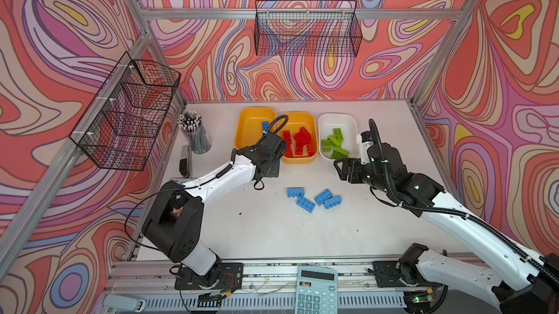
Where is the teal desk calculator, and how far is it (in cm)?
(317, 286), 70.9 cm
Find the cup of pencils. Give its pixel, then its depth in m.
(190, 123), 0.915 m
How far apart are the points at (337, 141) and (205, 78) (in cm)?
69.2
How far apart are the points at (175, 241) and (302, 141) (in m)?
0.660
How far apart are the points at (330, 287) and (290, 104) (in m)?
0.827
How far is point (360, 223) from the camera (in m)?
0.847
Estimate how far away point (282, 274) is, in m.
0.762
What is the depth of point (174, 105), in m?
1.231
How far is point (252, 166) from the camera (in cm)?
59.5
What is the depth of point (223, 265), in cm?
75.8
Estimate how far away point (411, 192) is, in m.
0.523
